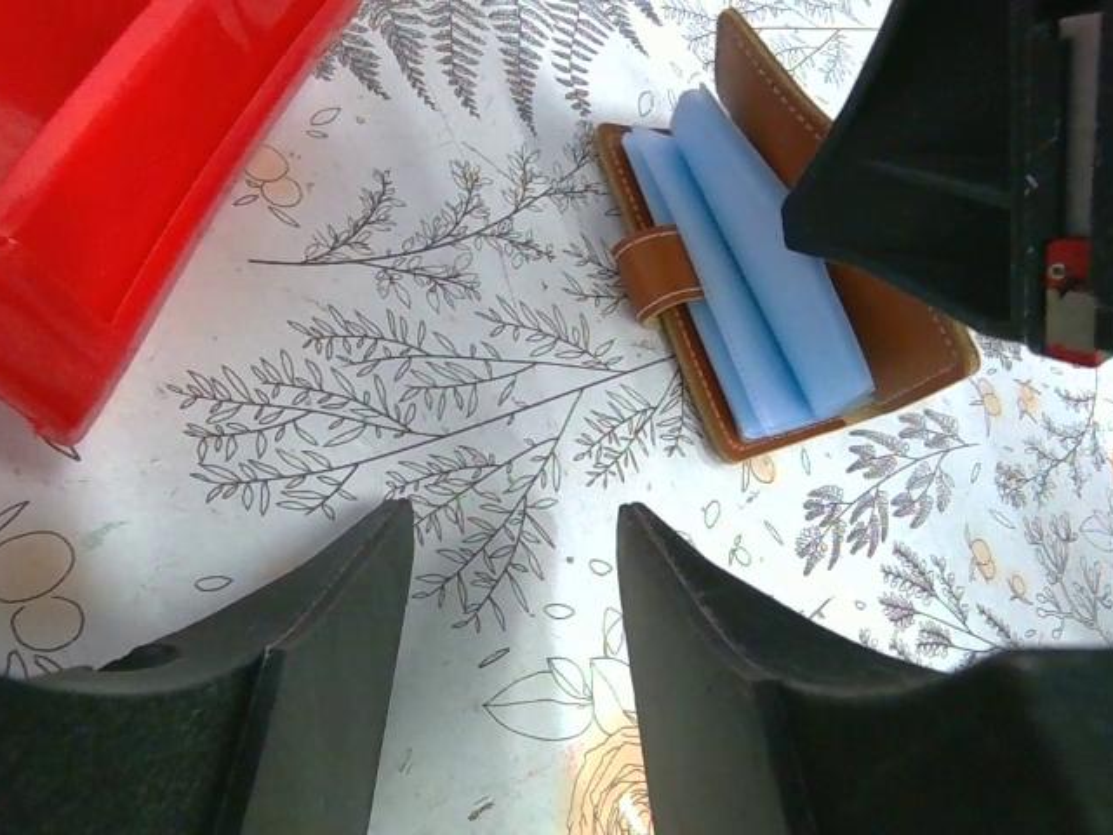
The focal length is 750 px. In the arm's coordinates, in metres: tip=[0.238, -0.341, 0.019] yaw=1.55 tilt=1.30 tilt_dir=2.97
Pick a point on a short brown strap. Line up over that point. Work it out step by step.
Short brown strap: pixel (659, 277)
Going straight down, the gripper lands at: (483, 535)
Error right in the image ~ 0.041 m
Error up in the image ~ 0.069 m
Image right, in the arm's axes = (cos(yaw), sin(yaw)) = (cos(1.55), sin(1.55)) = (0.021, 1.000)
Image up, in the arm's axes = (-sin(yaw), cos(yaw)) = (-1.000, 0.021)
Move = error right * image right + error up * image up = 0.041 * (0.021, 1.000) + 0.069 * (-1.000, 0.021) = (-0.068, 0.042) m
New position = tip + move = (0.238, -0.341) + (-0.068, 0.042) = (0.170, -0.299) m
Distance to move = sqrt((-0.068)**2 + 0.042**2) = 0.080 m
Lined up to begin with (within 0.02 m)? 0.080 >= 0.02, so no
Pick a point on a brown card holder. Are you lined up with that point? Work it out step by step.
Brown card holder: pixel (920, 352)
Going straight down, the gripper lands at: (483, 535)
Error right in the image ~ 0.082 m
Error up in the image ~ 0.041 m
Image right, in the arm's axes = (cos(yaw), sin(yaw)) = (cos(1.55), sin(1.55)) = (0.021, 1.000)
Image up, in the arm's axes = (-sin(yaw), cos(yaw)) = (-1.000, 0.021)
Move = error right * image right + error up * image up = 0.082 * (0.021, 1.000) + 0.041 * (-1.000, 0.021) = (-0.039, 0.083) m
New position = tip + move = (0.238, -0.341) + (-0.039, 0.083) = (0.199, -0.258) m
Distance to move = sqrt((-0.039)**2 + 0.083**2) = 0.092 m
Lined up (within 0.02 m)? 0.092 >= 0.02, so no
